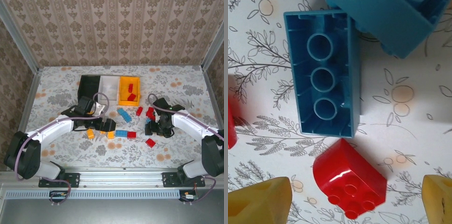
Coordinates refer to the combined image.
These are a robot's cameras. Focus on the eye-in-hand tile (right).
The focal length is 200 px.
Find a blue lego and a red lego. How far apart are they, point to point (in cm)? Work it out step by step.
Blue lego: pixel (393, 13), depth: about 7.2 cm
Red lego: pixel (350, 183), depth: about 12.6 cm
Difference across the image: about 8.3 cm
Depth difference = 12.6 - 7.2 = 5.4 cm
Total distance = sqrt(difference across the image^2 + depth difference^2) = sqrt(8.3^2 + 5.4^2) = 9.9 cm
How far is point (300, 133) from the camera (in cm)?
14.5
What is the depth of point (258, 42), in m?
0.123
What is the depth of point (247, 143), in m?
0.160
